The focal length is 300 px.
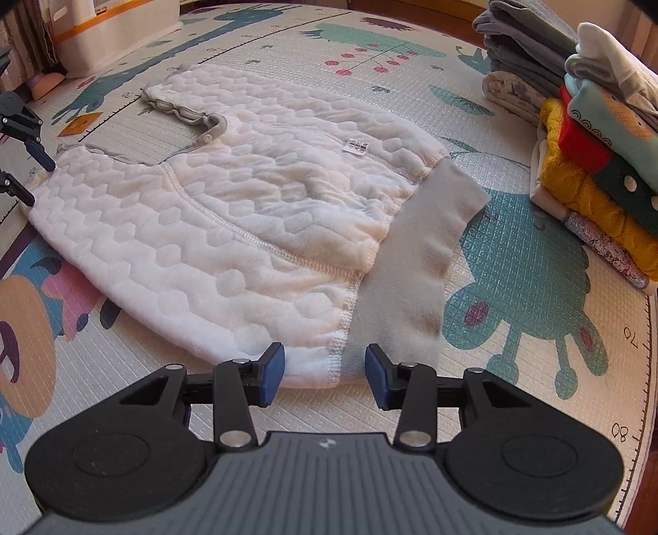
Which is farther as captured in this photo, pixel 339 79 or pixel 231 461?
pixel 339 79

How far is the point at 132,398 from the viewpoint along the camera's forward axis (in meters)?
0.07

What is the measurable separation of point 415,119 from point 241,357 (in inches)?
12.72

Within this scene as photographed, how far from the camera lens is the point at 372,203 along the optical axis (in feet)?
0.71

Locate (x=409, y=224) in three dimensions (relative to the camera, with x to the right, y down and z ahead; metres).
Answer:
(0.064, -0.039, 0.220)

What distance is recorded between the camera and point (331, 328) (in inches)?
7.07

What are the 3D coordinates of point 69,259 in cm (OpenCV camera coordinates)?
(-22.1, -1.5, 19.8)

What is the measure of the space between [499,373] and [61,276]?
1.196 feet

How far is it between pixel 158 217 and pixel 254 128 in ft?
0.44

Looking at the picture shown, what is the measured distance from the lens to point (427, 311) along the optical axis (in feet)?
0.63

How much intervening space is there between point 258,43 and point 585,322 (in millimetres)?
686

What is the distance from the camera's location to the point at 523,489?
3.6cm

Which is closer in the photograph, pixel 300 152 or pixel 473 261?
pixel 473 261

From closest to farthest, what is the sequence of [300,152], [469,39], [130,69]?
[300,152]
[130,69]
[469,39]

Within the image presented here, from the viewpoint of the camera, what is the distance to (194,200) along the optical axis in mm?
229

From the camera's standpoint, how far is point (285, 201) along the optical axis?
8.72 inches

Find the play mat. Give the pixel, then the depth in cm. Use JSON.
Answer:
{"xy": [514, 350], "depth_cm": 18.5}

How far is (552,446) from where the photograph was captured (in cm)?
4.4
